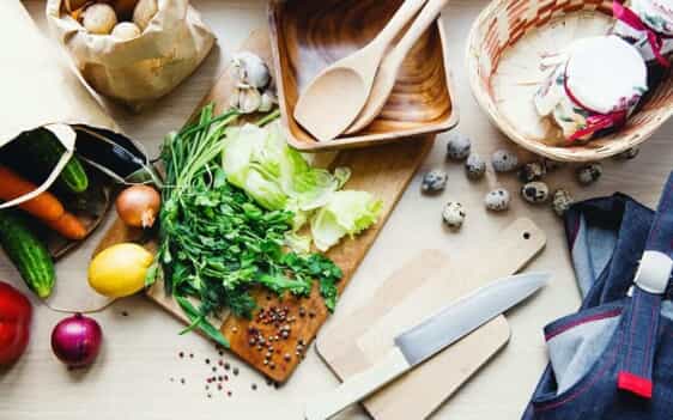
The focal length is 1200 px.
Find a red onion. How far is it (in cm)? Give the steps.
Location: (77, 340)
Edges: (66, 364), (88, 317)
Span in the image = sqrt((88 - 66)^2 + (364 - 317)^2) = 52 px
Real span: about 6.1 cm
Distance = focal length * real span / span in the image = 1200 * 6.1 / 52 = 140.8 cm
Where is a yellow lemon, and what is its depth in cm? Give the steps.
Location: (120, 271)
Edges: (89, 284), (151, 254)
Span in the image = sqrt((151 - 89)^2 + (284 - 254)^2) = 69 px
Real span: about 8.1 cm
Distance = focal length * real span / span in the image = 1200 * 8.1 / 69 = 140.9 cm
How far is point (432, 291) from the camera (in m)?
1.44
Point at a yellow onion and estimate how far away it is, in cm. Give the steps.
Location: (139, 206)
Edges: (117, 213), (161, 196)
Span in the image = sqrt((161 - 117)^2 + (213 - 196)^2) = 47 px
Real span: about 5.4 cm
Distance = focal length * real span / span in the image = 1200 * 5.4 / 47 = 137.9 cm
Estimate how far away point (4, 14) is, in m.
1.40
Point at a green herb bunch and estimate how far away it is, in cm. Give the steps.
Location: (224, 235)
Edges: (169, 134), (255, 306)
Span in the image = sqrt((255 - 169)^2 + (306 - 134)^2) = 192 px
Real span: about 22.8 cm
Distance = focal length * real span / span in the image = 1200 * 22.8 / 192 = 142.5 cm
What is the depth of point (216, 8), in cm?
152.7
